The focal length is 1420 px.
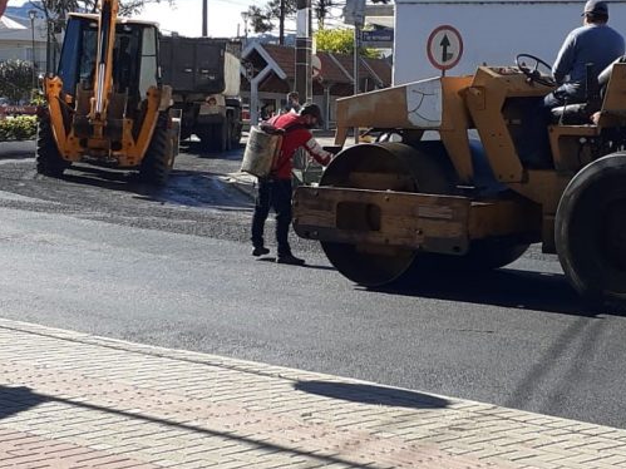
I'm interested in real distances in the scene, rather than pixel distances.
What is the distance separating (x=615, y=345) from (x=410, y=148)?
337 cm

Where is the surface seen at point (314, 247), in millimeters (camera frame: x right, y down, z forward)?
(14, 141, 15195)

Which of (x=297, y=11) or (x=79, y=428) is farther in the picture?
(x=297, y=11)

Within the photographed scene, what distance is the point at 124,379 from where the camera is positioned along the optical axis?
809 cm

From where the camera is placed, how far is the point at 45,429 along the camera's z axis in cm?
683

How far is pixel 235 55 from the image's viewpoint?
3649cm

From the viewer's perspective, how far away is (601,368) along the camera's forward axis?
8883 mm

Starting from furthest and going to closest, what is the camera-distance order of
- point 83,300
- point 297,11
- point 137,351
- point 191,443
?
1. point 297,11
2. point 83,300
3. point 137,351
4. point 191,443

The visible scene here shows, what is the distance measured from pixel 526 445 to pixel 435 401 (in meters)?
1.06

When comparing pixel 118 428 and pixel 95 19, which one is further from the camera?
pixel 95 19

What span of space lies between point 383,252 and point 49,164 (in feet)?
41.9

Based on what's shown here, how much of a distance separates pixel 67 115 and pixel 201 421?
17516mm

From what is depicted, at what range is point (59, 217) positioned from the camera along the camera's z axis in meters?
17.3

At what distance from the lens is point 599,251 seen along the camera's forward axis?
36.1ft

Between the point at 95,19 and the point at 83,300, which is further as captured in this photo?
the point at 95,19

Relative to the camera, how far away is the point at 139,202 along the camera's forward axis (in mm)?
20026

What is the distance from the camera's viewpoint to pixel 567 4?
2890 centimetres

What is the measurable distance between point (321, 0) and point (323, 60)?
11.0 meters

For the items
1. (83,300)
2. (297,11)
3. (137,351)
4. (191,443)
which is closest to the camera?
(191,443)

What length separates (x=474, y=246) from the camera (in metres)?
12.8

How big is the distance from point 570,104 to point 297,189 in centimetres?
267

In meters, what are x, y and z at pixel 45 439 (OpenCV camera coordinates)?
(-1.24, 0.95, 6.64)

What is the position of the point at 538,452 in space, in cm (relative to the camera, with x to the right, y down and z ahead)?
(106, 102, 660)
